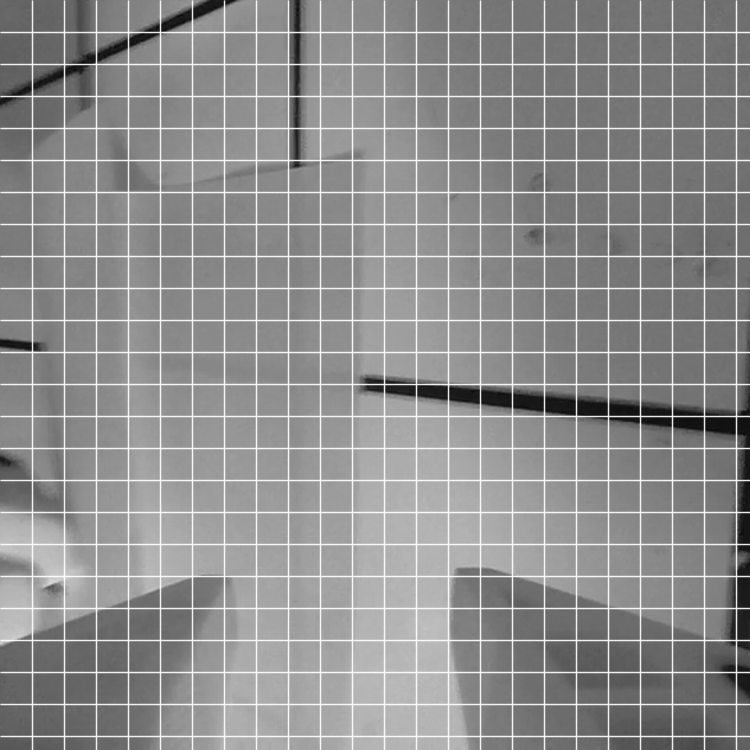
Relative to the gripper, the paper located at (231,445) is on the left.
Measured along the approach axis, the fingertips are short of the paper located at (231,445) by 0.086 m.
